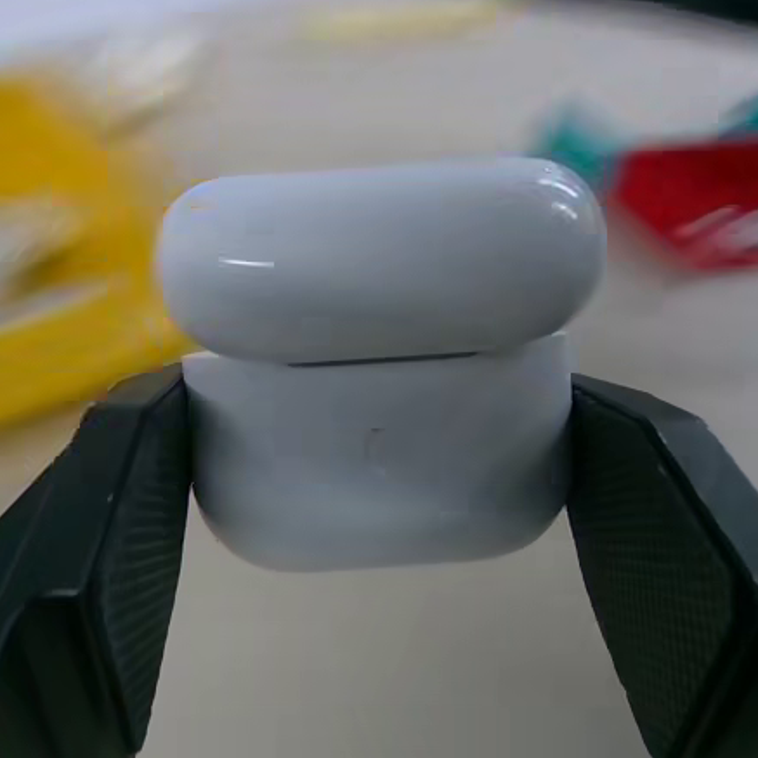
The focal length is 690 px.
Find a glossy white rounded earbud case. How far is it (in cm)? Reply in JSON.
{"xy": [382, 392], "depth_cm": 8.5}
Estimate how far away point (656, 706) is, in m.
0.07
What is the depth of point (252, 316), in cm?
7.9
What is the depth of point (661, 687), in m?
0.07
